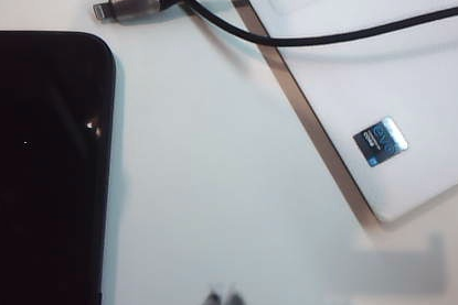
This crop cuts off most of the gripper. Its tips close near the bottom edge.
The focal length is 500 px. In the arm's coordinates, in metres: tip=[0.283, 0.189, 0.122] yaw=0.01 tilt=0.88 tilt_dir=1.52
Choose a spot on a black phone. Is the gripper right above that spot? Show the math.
Black phone: at (10, 108)
Spot straight below the gripper: (223, 288)
Gap right in the picture ≈ -0.081 m
Gap up in the picture ≈ 0.060 m
Picture right, in the arm's axes = (cos(yaw), sin(yaw)) = (cos(0.01), sin(0.01)) = (1.000, 0.010)
Picture up, in the arm's axes = (-sin(yaw), cos(yaw)) = (-0.010, 1.000)
Move = gap right × picture right + gap up × picture up = -0.081 × (1.000, 0.010) + 0.060 × (-0.010, 1.000) = (-0.082, 0.059) m
New position = tip + move = (0.283, 0.189) + (-0.082, 0.059) = (0.201, 0.248) m
Length of the move = √((-0.082)² + 0.059²) = 0.101 m
Lined up (within 0.02 m)? 0.101 ≥ 0.02, so no
